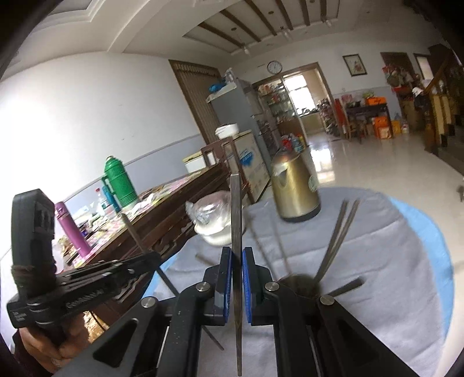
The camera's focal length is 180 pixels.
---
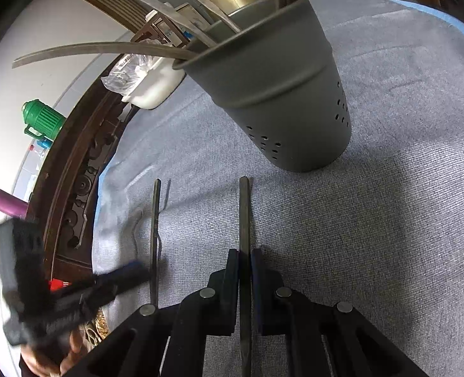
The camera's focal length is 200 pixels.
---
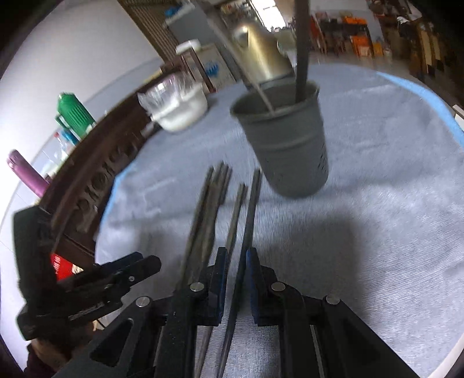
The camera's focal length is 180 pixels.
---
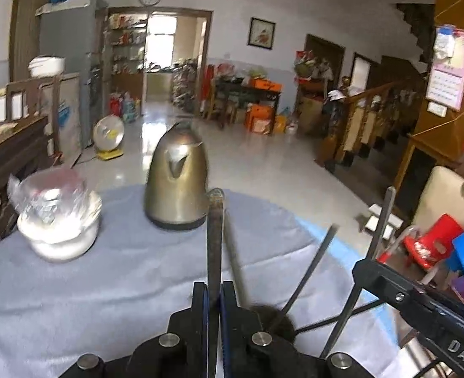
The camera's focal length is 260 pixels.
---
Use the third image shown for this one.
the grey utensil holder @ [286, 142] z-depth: 12.2 cm
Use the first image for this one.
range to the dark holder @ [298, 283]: 25.3 cm
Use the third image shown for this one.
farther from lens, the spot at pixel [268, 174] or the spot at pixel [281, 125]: The spot at pixel [268, 174]
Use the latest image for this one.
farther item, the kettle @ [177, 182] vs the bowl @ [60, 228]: The kettle
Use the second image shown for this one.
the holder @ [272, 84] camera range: 7.1 cm
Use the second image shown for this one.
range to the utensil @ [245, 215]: 14.0 cm
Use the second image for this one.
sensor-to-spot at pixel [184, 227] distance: 17.8 cm
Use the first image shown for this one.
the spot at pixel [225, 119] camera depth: 285.1 cm
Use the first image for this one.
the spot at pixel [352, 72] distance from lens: 259.1 cm
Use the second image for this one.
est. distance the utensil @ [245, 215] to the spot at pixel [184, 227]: 6.8 cm
